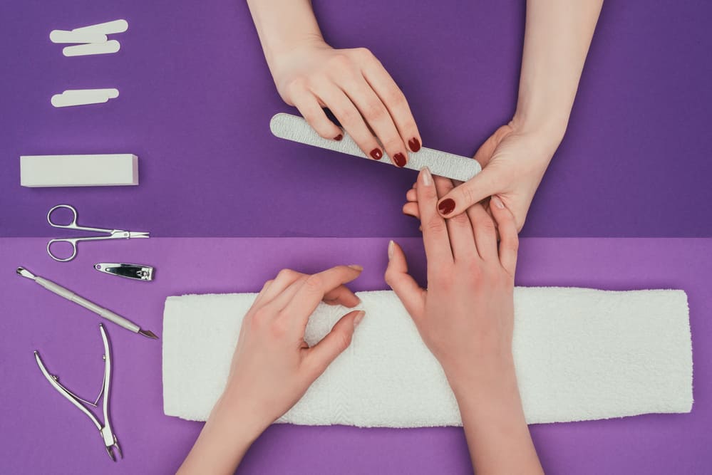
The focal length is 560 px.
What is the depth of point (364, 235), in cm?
47.7
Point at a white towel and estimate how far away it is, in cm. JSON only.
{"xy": [415, 387], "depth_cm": 45.3}
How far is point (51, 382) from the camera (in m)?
0.480
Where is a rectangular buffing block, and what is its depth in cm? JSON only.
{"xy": [78, 170], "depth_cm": 47.4}
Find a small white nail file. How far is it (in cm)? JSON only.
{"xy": [352, 149], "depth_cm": 44.1}
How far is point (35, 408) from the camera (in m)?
0.484
